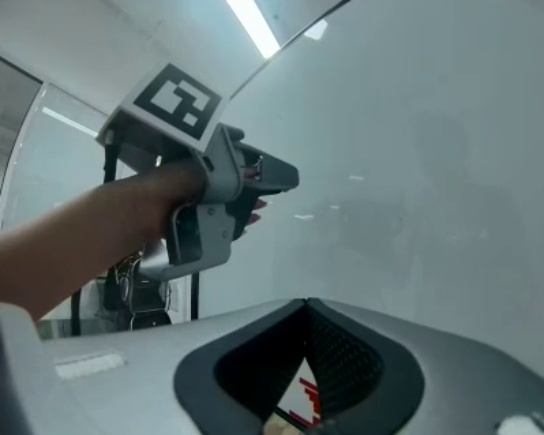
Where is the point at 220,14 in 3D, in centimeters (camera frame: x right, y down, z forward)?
(-61.2, -200.9, 152.4)

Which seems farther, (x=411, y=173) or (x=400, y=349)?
(x=411, y=173)

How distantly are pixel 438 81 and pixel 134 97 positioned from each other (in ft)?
1.067

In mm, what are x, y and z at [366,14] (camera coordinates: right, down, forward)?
(174, -409, 272)

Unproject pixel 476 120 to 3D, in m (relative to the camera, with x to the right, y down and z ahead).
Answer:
(0.224, -0.106, 0.146)

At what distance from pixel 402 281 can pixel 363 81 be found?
30.9cm

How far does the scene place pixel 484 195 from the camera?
142 mm

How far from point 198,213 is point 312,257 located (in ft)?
0.703

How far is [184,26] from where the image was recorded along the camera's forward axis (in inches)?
66.03

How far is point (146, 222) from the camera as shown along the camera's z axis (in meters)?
0.147

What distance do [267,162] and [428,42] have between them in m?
0.299

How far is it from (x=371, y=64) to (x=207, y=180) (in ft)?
1.074

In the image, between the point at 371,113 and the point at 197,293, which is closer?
the point at 371,113

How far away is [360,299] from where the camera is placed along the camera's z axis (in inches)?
9.66

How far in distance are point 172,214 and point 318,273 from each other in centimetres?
22.9

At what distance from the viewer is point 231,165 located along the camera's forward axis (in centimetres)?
15.6

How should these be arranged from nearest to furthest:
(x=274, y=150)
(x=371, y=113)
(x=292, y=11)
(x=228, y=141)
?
(x=228, y=141) < (x=371, y=113) < (x=274, y=150) < (x=292, y=11)

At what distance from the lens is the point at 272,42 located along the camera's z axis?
1.389 metres

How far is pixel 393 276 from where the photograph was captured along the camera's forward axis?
0.708 ft

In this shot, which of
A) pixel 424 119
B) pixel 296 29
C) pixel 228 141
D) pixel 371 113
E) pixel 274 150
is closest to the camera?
pixel 228 141

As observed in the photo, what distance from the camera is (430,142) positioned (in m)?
0.190

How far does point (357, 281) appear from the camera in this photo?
25.2 centimetres

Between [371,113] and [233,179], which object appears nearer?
[233,179]
